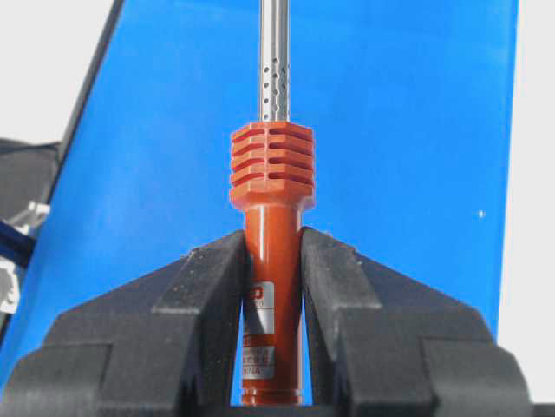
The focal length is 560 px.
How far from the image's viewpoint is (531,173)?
32.6cm

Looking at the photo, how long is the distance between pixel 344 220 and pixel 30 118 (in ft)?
0.74

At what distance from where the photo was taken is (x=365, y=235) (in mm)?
326

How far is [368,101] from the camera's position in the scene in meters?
0.36

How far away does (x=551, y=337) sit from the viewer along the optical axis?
29.4 centimetres

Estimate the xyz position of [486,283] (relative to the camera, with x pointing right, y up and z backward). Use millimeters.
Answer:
(116, -37, -308)

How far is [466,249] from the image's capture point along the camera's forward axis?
31.5 cm

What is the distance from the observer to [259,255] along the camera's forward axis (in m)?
0.15

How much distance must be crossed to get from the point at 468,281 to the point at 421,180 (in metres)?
0.06

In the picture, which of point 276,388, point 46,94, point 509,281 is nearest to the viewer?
point 276,388

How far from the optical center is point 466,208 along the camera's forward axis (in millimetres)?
322

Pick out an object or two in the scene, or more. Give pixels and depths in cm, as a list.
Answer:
- soldering iron (270,164): 15.0 cm

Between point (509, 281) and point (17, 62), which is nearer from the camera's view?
point (509, 281)

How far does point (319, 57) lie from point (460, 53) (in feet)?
0.29

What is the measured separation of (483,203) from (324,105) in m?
0.12

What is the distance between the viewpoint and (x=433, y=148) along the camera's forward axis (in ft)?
1.11

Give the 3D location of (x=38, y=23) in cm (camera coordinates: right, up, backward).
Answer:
(-17.5, 14.4, -41.8)

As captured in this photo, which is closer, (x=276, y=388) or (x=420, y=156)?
(x=276, y=388)
